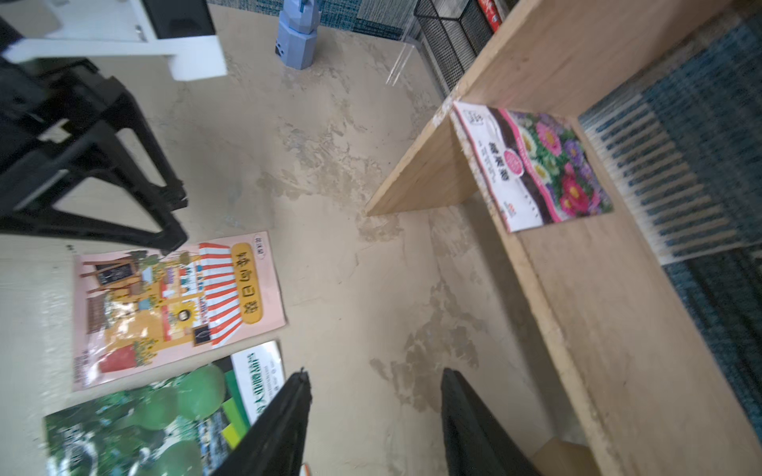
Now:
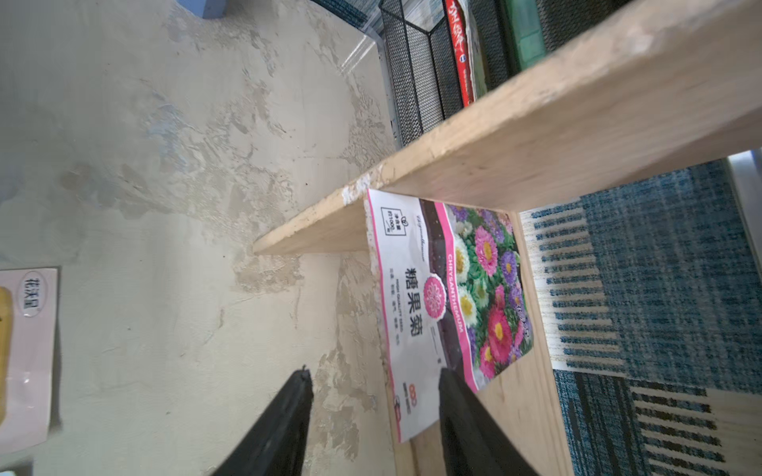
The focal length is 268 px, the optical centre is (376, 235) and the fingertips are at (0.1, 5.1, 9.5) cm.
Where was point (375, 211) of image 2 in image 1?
[460, 112]
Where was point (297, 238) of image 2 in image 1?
[400, 182]
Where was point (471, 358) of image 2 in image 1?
[552, 201]
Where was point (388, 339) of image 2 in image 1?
[486, 179]
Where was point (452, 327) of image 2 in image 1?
[532, 182]
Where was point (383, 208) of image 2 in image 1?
[465, 110]
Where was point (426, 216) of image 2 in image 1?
[494, 115]
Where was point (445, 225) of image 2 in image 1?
[509, 120]
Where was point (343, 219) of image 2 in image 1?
[435, 146]
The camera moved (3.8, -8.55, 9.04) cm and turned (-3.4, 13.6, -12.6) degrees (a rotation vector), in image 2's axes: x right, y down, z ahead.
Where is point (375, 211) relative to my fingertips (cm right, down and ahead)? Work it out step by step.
Same point in image 1: (460, 112)
Lens distortion: small, but non-square pixels can throw off triangulation
Estimated depth ~ 13.9 cm
Right of the camera = (x - centre x) * depth / focal length = (375 - 376) * 13.9 / 268 = -0.1 cm
Down from the camera = (y - centre y) * depth / focal length = (211 - 235) * 13.9 / 268 = -1.2 cm
From the fingertips = (right, down, depth) - fingertips = (-0.1, -1.2, 13.9) - (0.1, 5.1, 9.5) = (-0.2, -6.3, 4.4) cm
Would closing now pinch that exact spot? no
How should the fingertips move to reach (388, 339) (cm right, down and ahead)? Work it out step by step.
Same point in image 1: (486, 179)
Lens distortion: small, but non-square pixels can throw off triangulation
Estimated depth ~ 12.8 cm
Right of the camera ~ 0.6 cm
Down from the camera ~ 4.6 cm
From the fingertips = (right, down, depth) - fingertips = (0.6, 4.6, 12.8) - (0.1, 5.1, 9.5) = (0.5, -0.5, 3.3) cm
Would closing now pinch that exact spot? no
